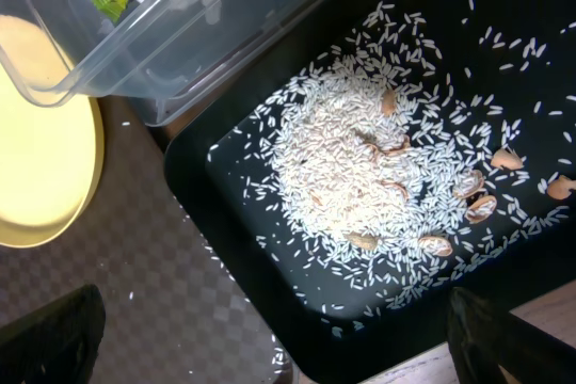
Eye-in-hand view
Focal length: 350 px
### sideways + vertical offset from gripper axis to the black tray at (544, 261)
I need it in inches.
Right 5.9 inches, down 1.6 inches

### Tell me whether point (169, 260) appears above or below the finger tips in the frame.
Above

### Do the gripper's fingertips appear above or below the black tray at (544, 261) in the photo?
Below

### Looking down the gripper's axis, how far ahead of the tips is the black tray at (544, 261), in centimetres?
8.3 centimetres

